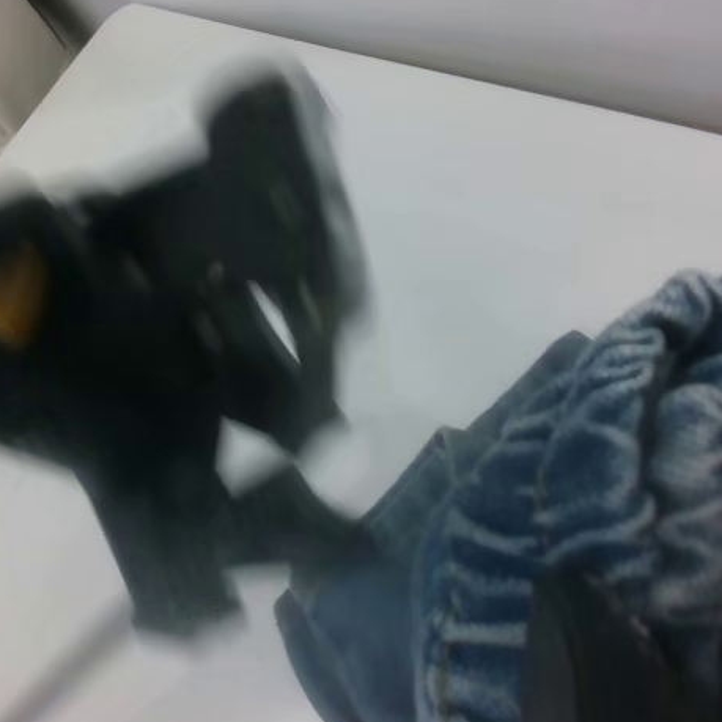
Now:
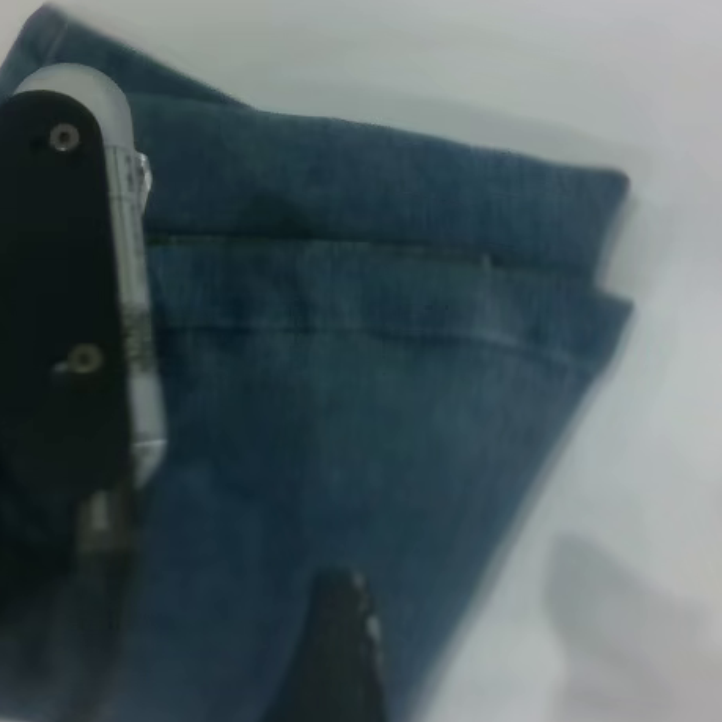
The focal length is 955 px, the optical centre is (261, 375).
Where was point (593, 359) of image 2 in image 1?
out of view
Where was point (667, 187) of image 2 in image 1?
out of view
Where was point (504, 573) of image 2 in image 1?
out of view
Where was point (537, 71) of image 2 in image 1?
out of view
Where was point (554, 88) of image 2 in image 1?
out of view
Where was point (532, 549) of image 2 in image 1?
out of view
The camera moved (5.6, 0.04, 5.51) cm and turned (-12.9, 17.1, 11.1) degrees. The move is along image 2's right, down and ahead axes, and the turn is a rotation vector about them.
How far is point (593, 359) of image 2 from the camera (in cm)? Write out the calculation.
In image 1: out of view, so can't triangulate
Depth by eye ≈ 25.8 cm
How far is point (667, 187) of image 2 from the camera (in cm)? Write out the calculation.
In image 1: out of view, so can't triangulate
Depth by eye ≈ 26.3 cm
